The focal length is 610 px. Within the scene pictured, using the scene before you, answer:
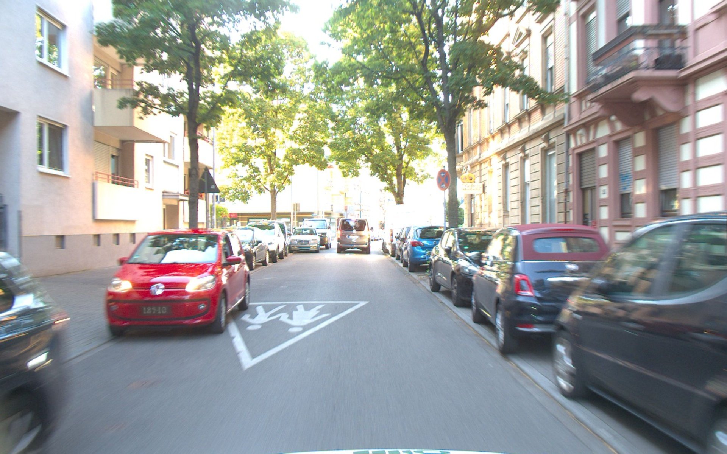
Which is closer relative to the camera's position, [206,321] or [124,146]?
[206,321]

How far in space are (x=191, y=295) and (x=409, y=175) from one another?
1163 inches

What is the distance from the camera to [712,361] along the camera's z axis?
11.3 ft

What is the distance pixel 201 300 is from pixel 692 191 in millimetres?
9457

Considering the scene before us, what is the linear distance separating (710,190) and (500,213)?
16.2 m

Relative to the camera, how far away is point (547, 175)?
2165 cm

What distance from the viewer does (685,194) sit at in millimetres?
12324

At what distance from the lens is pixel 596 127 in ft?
54.6

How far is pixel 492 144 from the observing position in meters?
28.9

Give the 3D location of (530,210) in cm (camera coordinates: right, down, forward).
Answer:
(608, -47, 2314)

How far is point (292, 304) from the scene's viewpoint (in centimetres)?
1198

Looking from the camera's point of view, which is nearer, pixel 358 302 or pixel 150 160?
pixel 358 302

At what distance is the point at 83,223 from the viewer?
18581mm

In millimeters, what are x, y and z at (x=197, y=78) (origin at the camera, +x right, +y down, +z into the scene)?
(-4697, -3781, 16717)

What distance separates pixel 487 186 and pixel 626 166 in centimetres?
1462

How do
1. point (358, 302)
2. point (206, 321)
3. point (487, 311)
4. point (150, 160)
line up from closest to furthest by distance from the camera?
1. point (206, 321)
2. point (487, 311)
3. point (358, 302)
4. point (150, 160)

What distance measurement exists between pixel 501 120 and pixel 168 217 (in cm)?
1604

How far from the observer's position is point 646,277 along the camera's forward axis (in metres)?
4.37

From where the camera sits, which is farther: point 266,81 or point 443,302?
point 266,81

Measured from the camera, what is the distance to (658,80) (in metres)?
12.1

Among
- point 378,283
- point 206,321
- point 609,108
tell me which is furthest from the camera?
point 378,283

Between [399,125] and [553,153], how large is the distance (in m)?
12.8

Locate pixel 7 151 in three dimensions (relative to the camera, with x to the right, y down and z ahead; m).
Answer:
(-8.94, -1.69, 15.10)
